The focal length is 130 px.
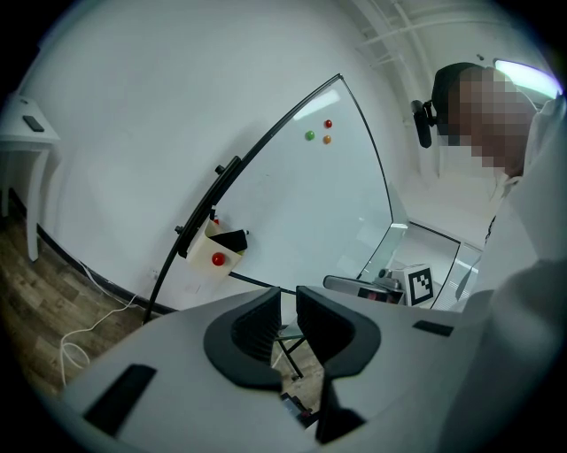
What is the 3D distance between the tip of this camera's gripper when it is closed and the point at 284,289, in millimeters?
557

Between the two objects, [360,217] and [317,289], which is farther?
[360,217]

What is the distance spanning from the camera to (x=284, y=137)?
0.366m

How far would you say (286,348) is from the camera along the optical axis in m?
1.343

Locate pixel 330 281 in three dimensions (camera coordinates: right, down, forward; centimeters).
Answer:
(7.2, 9.1, 19.6)

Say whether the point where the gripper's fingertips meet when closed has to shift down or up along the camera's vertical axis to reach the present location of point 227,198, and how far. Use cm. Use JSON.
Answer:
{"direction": "up", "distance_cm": 12.6}

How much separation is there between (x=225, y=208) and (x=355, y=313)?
37.5 centimetres

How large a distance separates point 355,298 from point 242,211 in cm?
36.3

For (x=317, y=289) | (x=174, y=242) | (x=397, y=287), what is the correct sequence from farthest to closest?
1. (x=174, y=242)
2. (x=397, y=287)
3. (x=317, y=289)

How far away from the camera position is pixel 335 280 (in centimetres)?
19.3

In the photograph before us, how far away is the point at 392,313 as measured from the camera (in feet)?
0.181

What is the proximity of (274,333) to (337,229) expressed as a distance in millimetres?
610

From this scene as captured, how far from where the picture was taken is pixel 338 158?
0.491 m

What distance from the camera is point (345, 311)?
65mm

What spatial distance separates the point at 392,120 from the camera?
123.6 centimetres

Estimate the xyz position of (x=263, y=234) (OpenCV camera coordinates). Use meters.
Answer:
(-0.074, 0.035, 0.445)

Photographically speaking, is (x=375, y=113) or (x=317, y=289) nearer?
(x=317, y=289)

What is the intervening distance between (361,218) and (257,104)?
0.741 meters

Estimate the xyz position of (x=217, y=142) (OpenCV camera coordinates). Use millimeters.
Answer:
(-176, -212, 292)

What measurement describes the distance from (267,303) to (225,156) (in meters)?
0.359

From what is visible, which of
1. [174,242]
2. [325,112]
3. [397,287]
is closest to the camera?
[397,287]

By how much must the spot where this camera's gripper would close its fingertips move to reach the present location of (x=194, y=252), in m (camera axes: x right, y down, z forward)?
(-0.211, 0.009, 0.151)

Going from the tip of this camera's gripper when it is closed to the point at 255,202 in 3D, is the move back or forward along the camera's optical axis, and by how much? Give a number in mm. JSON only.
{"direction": "forward", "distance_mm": 283}

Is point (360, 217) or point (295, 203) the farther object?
point (360, 217)

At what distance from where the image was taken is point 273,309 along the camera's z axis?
3.69 inches

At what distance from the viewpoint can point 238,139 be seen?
1.025 ft

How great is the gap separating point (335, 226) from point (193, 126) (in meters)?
0.646
